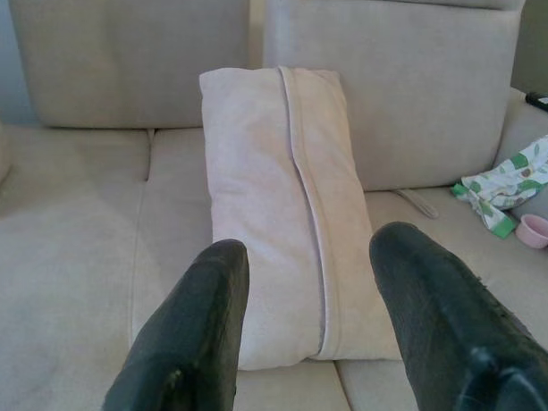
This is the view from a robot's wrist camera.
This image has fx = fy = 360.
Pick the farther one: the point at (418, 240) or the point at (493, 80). The point at (493, 80).
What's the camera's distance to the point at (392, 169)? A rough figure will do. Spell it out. Eight hundred forty-eight millimetres.
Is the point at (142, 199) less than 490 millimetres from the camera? No.
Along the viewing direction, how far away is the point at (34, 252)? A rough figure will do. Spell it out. Six hundred twenty millimetres.
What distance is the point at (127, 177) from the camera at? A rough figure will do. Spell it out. Eight hundred forty-two millimetres.
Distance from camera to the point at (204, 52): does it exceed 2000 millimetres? No.
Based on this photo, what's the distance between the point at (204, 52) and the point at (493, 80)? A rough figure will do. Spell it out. Seven hundred twenty-three millimetres.
